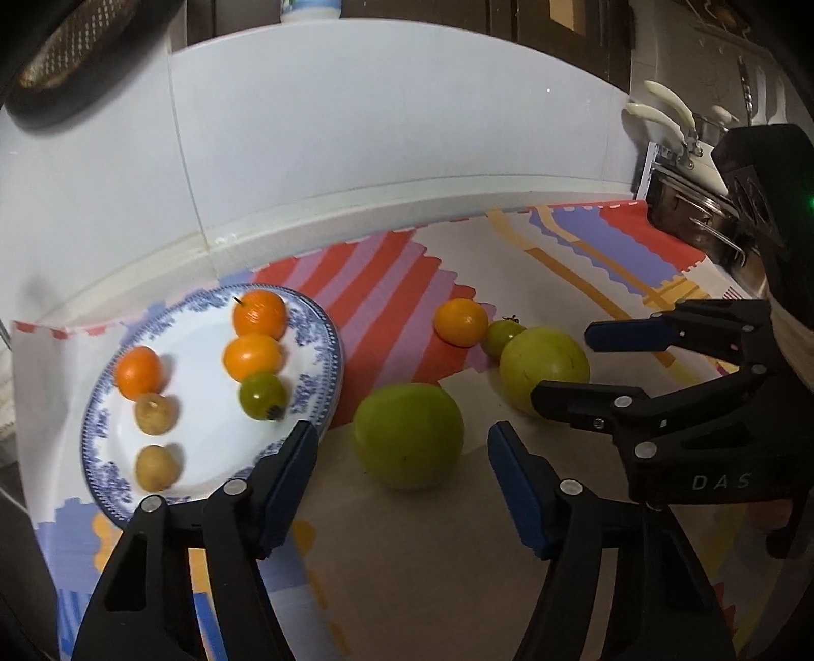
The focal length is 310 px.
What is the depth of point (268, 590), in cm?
10.0
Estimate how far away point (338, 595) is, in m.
0.102
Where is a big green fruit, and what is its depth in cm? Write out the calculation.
Location: (408, 427)
Edge pixels: (354, 439), (463, 433)
Size in the image = √((463 − 354)² + (439 − 433)²) = 109 px
Actual size ≈ 4.6 cm
Distance = focal length × actual size / size in the image = 310 × 4.6 / 109 = 13.1 cm
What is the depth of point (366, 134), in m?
0.250
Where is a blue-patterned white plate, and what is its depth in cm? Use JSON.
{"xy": [216, 441], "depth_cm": 15.3}
